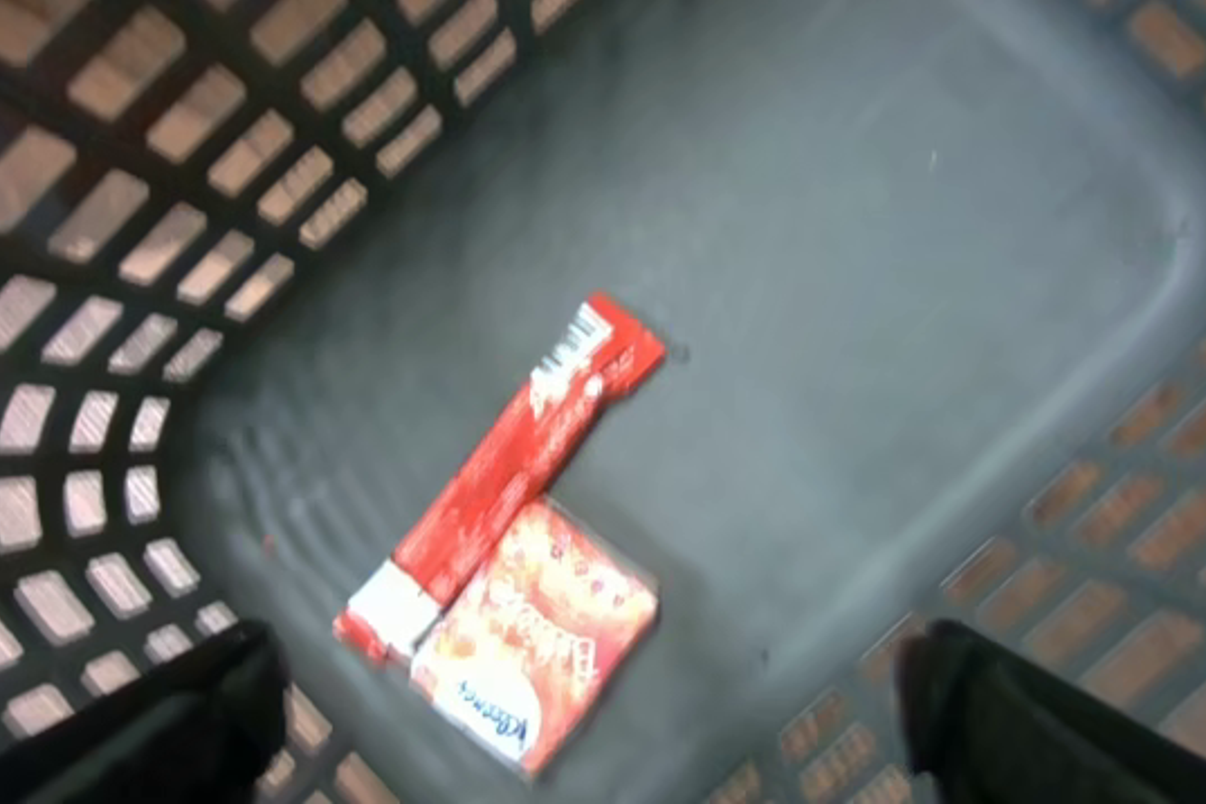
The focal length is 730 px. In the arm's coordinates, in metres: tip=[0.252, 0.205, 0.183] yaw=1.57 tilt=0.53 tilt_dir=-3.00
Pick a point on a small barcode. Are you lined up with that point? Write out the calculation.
Small barcode: at (589, 331)
Going straight down, the gripper lands at: (636, 527)
Gap right in the picture ≈ -0.017 m
Gap up in the picture ≈ 0.070 m
Picture right, in the arm's axes = (cos(yaw), sin(yaw)) = (cos(1.57), sin(1.57)) = (0.001, 1.000)
Picture up, in the arm's axes = (-sin(yaw), cos(yaw)) = (-1.000, 0.001)
Move = gap right × picture right + gap up × picture up = -0.017 × (0.001, 1.000) + 0.070 × (-1.000, 0.001) = (-0.070, -0.017) m
Target = tip + move = (0.252, 0.205) + (-0.070, -0.017) = (0.182, 0.188) m
Length of the move = √((-0.070)² + (-0.017)²) = 0.072 m
Lined up (within 0.02 m)? 0.072 ≥ 0.02, so no
